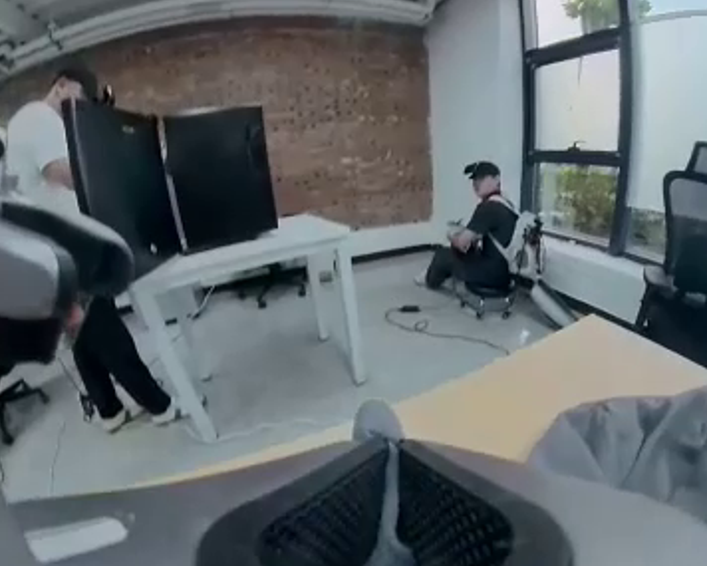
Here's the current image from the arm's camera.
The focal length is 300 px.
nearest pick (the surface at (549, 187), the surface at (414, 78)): the surface at (549, 187)
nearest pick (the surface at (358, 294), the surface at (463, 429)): the surface at (463, 429)
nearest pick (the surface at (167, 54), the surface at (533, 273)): the surface at (533, 273)
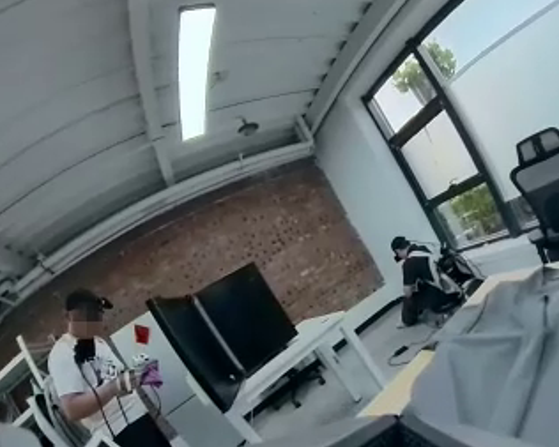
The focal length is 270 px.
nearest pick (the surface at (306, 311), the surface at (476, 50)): the surface at (476, 50)
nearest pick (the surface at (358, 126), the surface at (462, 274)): the surface at (462, 274)
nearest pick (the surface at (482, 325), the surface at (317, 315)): the surface at (482, 325)
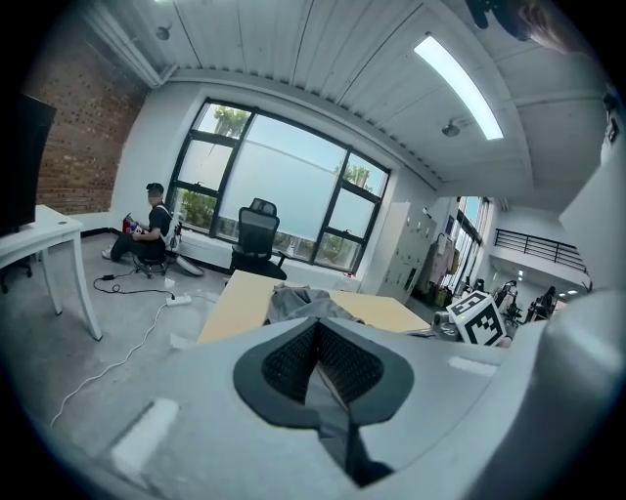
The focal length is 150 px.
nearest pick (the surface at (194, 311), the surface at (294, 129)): the surface at (194, 311)
